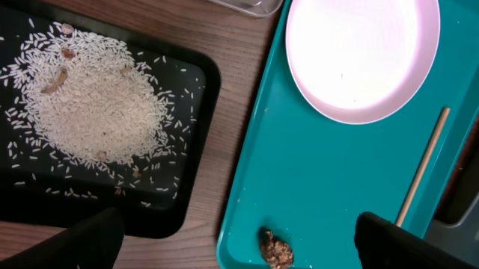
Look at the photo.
Q1. Suppose a grasp at the current spot misses the brown scrap seen at (x=50, y=89). Seen from the camera, which side of the brown scrap seen at (x=50, y=89) did the empty grasp land on, right or left?
A1. right

Q2. Suppose the brown scrap seen at (x=50, y=89) is slid to the right in the camera's view while the gripper stays still. Relative to the gripper, is the brown scrap seen at (x=50, y=89) moving toward it or away from it?
A2. toward it

Q3. To blur out the plate seen at (x=361, y=43) for privacy, which half of the image should I blur, left or right?
A3. right

